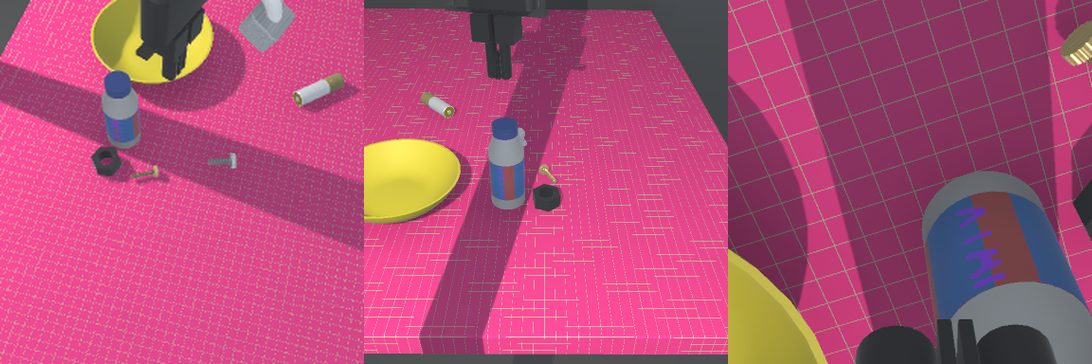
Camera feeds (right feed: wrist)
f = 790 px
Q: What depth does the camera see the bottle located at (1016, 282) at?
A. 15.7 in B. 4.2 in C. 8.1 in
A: C
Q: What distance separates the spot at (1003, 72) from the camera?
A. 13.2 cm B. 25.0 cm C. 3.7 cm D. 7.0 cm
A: B
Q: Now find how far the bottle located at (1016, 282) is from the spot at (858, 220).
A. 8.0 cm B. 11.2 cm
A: A
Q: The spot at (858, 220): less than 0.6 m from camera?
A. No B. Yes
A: B
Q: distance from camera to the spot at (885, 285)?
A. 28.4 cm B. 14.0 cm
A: A
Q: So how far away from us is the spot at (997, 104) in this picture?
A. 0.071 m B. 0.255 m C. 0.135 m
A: B
